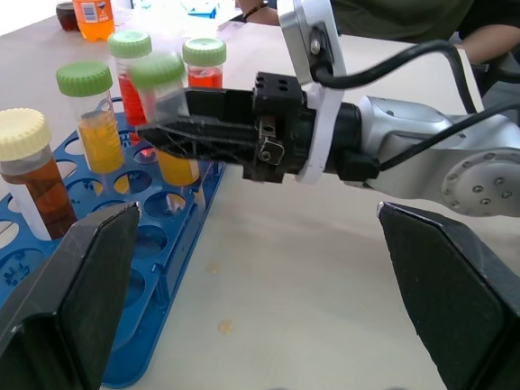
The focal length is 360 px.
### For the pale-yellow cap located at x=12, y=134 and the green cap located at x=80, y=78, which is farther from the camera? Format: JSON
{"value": "green cap"}

